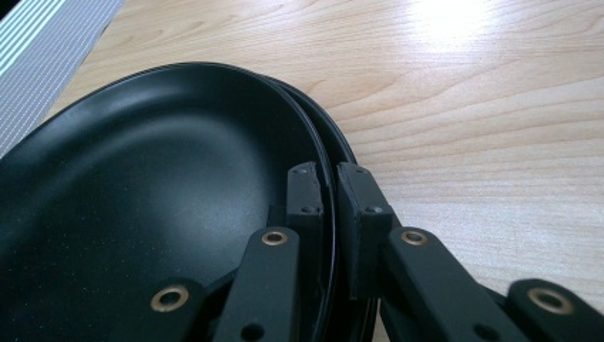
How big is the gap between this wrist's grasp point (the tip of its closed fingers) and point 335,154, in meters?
0.015

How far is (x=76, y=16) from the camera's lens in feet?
1.368

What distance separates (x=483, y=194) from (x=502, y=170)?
0.050ft

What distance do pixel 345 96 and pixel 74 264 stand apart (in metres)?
0.183

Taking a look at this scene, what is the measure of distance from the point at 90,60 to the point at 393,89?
1.087 ft

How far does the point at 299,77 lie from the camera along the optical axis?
0.703ft

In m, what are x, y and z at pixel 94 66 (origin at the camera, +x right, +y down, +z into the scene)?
(-0.219, -0.111, 0.326)

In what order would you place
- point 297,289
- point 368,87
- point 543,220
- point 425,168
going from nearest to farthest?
point 297,289, point 543,220, point 425,168, point 368,87

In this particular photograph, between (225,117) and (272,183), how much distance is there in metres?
0.054

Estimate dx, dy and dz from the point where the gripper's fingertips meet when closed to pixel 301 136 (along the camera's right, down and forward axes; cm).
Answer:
(-0.9, -2.2, 2.3)

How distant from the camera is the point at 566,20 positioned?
0.169m

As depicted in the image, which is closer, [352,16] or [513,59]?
[513,59]

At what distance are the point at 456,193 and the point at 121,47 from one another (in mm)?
350

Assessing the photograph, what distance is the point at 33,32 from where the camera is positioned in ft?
1.440

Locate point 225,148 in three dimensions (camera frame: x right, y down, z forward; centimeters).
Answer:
(-4.2, -1.2, 17.4)

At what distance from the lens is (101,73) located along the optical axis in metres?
0.312

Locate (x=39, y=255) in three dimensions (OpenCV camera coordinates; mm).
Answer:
(-148, 48, 174)

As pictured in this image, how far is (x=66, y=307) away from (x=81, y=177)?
76mm

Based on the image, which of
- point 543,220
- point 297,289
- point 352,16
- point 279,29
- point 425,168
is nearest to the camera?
point 297,289

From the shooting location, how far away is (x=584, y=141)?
135mm

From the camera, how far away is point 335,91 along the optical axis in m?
0.197

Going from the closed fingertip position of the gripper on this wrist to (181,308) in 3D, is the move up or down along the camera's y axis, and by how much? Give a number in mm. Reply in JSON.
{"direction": "down", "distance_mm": 17}

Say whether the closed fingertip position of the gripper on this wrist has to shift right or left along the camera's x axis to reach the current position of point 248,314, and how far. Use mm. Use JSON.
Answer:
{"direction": "left", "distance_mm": 17}

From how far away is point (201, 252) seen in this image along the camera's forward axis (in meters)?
0.150

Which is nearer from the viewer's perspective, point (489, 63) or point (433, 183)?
point (433, 183)

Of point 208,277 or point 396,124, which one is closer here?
point 208,277

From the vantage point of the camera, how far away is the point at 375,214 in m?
0.075
